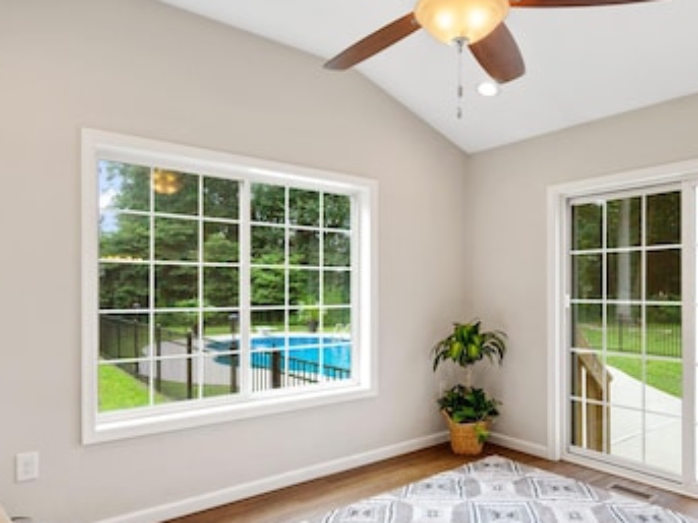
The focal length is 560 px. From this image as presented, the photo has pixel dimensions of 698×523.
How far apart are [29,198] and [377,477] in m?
2.60

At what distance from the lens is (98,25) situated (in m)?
3.06

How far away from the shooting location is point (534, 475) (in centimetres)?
364

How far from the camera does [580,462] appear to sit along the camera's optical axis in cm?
385

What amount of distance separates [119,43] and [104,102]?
1.06 ft

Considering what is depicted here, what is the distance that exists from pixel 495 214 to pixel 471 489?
212cm

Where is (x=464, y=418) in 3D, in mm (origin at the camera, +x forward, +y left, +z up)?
(4153, -896, -1204)

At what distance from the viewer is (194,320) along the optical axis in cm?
344

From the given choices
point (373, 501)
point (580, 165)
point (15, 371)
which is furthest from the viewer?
point (580, 165)

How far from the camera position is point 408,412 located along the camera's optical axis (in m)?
4.23

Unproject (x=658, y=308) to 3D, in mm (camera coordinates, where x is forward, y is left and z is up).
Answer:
(3473, -2013, -307)

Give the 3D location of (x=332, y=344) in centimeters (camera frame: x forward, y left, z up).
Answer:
(405, 10, -61)

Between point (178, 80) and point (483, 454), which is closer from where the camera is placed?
point (178, 80)

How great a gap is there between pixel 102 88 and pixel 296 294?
164 cm

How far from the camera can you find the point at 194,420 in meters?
3.24

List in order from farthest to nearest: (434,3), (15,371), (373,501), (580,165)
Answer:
(580,165)
(373,501)
(15,371)
(434,3)

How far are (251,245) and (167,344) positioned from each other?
0.81 m

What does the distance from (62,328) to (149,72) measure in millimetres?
1422

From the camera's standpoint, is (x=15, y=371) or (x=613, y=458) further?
(x=613, y=458)

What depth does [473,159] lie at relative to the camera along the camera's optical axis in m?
4.65

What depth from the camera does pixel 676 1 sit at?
2.68 m

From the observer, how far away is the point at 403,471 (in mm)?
3816

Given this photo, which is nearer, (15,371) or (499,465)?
(15,371)
